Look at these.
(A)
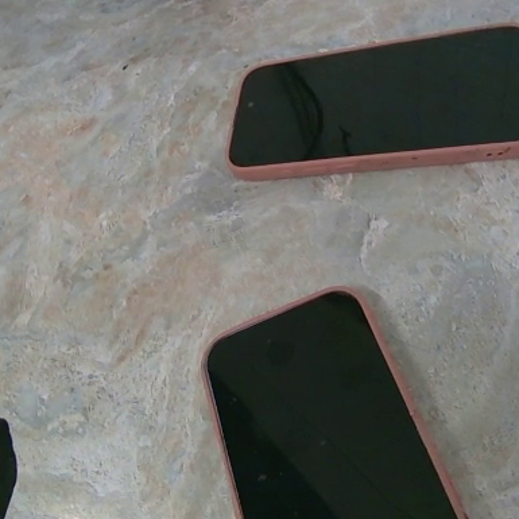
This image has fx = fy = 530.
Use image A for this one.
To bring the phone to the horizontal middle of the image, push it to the left.
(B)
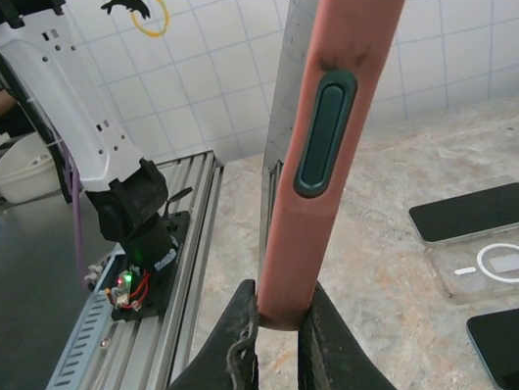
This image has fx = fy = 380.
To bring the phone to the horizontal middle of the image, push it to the left.
